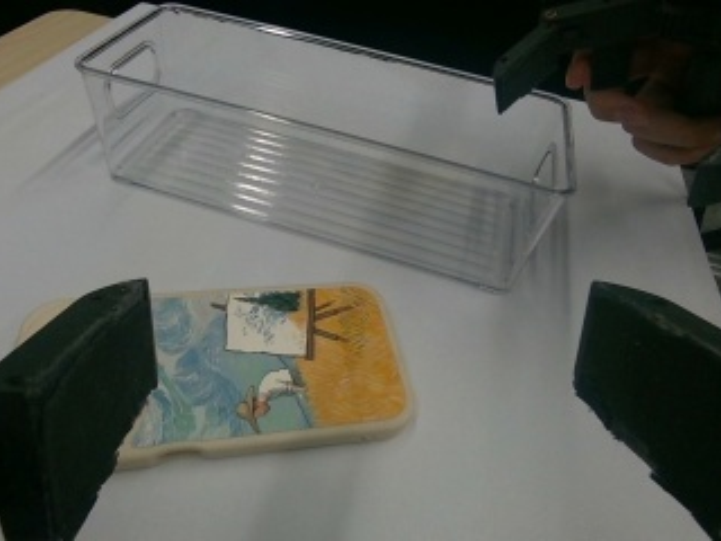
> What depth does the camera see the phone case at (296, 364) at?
Around 22 centimeters.
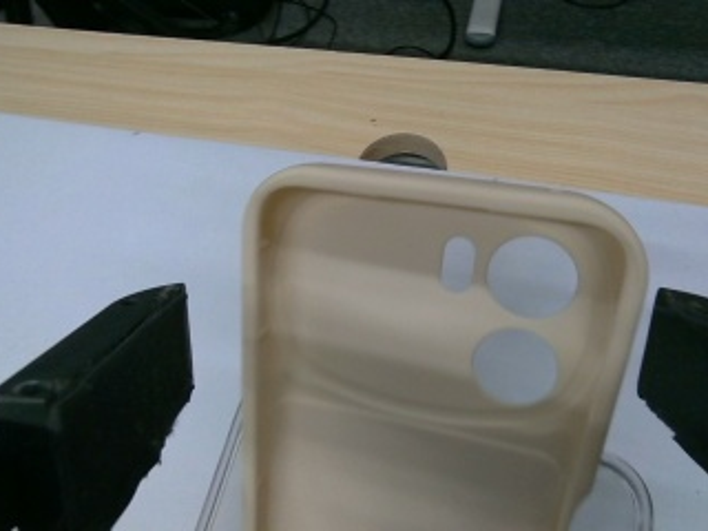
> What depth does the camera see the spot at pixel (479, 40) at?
Around 85 centimeters.
